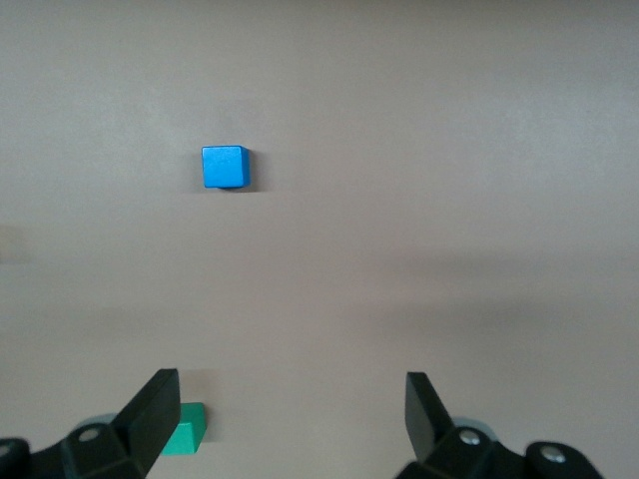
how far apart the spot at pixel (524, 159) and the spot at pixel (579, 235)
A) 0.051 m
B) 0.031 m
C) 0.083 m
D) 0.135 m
D) 0.135 m
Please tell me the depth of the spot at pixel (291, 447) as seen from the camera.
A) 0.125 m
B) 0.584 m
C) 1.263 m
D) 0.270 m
B) 0.584 m
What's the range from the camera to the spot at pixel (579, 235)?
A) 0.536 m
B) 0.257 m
A) 0.536 m
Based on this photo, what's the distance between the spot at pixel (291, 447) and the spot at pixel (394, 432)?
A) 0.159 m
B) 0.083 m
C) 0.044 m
A) 0.159 m
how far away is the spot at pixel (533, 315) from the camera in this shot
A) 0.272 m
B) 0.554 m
B) 0.554 m
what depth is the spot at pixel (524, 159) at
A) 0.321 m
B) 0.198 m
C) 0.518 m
C) 0.518 m
